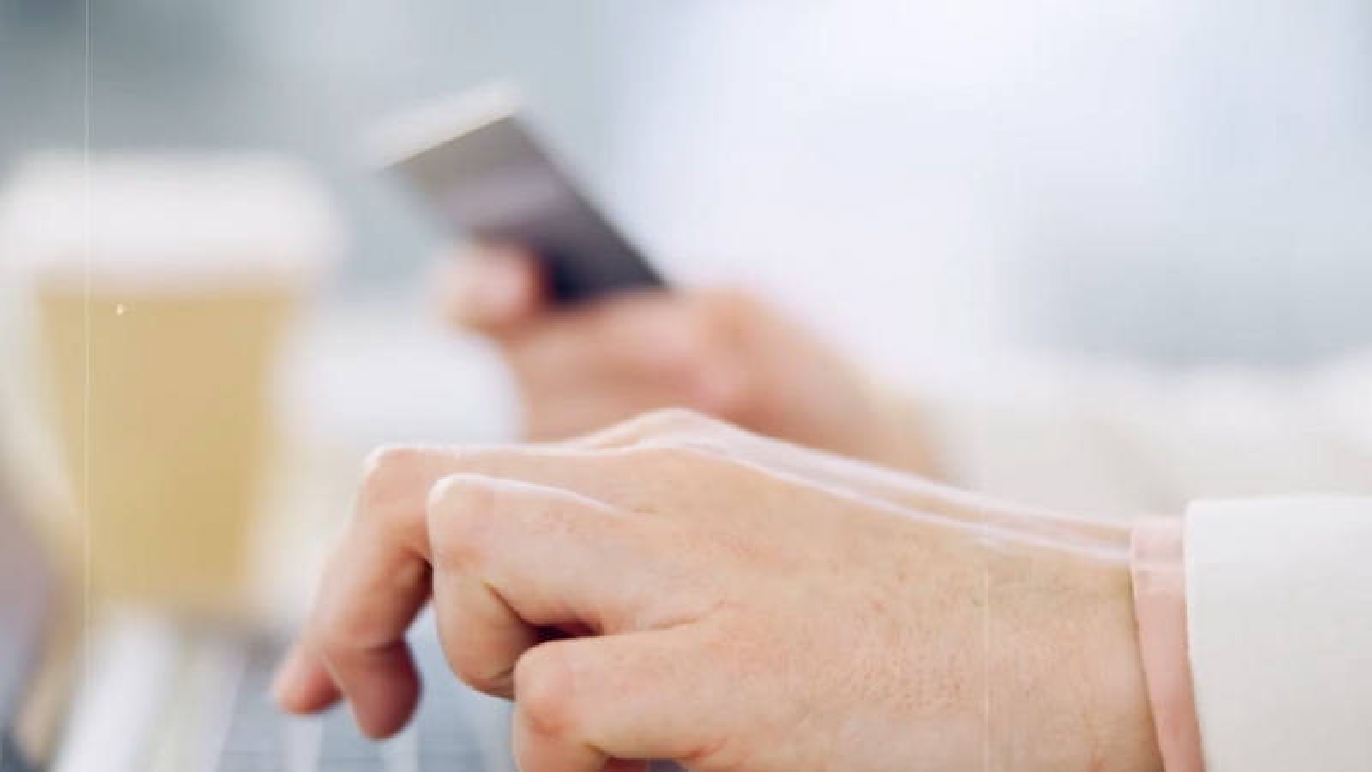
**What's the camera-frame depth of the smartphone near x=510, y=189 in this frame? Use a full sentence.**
The distance between the lens and the smartphone near x=510, y=189 is 20.3 inches.

